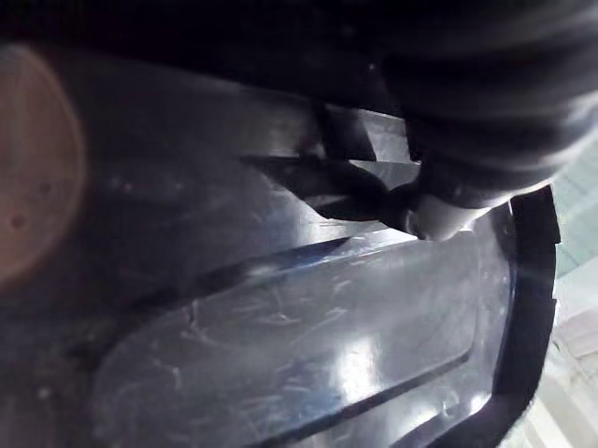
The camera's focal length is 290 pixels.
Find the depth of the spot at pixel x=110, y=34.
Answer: approximately 7.9 cm
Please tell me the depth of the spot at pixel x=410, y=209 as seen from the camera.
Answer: approximately 10.7 cm
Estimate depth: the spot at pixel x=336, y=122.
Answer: approximately 11.9 cm
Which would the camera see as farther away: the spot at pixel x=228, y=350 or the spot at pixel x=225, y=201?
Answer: the spot at pixel x=228, y=350
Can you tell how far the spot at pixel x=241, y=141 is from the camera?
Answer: approximately 10.2 cm
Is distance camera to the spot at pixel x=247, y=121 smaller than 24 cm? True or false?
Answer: true
